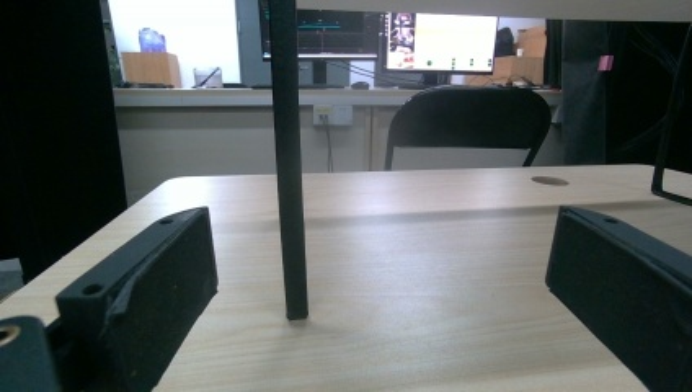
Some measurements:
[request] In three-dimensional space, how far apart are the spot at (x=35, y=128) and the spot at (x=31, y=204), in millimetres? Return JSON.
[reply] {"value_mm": 239}
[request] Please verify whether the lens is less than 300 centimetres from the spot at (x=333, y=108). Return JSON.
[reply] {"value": true}
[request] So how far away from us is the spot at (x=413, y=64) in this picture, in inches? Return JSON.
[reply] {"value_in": 70.2}
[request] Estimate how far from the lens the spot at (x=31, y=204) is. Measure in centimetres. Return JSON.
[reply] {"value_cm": 109.5}
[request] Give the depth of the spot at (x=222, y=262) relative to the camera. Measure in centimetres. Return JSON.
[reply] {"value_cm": 27.8}
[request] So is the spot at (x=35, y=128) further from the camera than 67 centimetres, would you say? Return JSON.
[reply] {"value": true}
